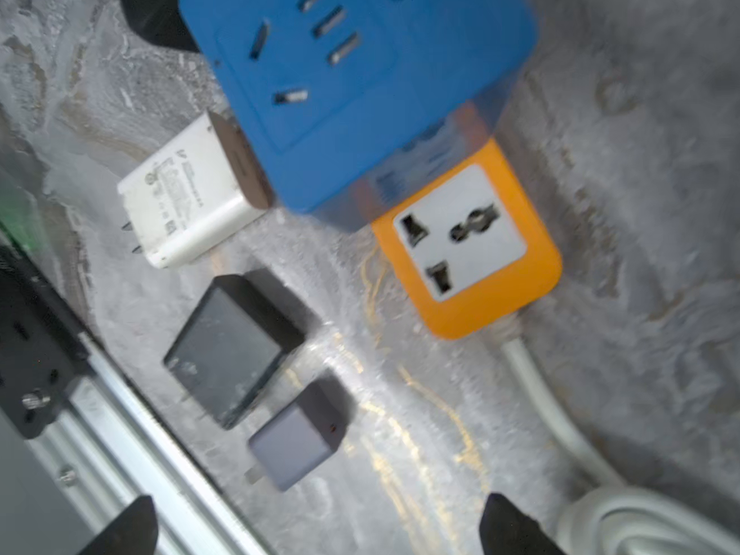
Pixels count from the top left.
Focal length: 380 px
1. Someone sharing the camera's viewpoint is told to glance toward the white plug at (190, 195). With 12 o'clock straight ahead, should they glance nearer 9 o'clock or 3 o'clock?
9 o'clock
2. Measuring sideways from the black plug at (235, 347), which edge of the frame, right or left, could a ruler reach only in the longest distance?
right
3. Moving the white plug at (190, 195) away from the photo's centre by pulling: which side is the puller on, right or left?
left
4. Scanning the photo from the right edge inward, does the orange power strip show up later than the black plug at (235, 347)?
no
5. Excluding the object nearer the right edge of the view, which one remains, the orange power strip or the small grey plug at (298, 434)?
the small grey plug
6. Ranking the objects by how close they appear to the image's bottom edge, closest first, does the orange power strip rank above the blue cube adapter?
yes
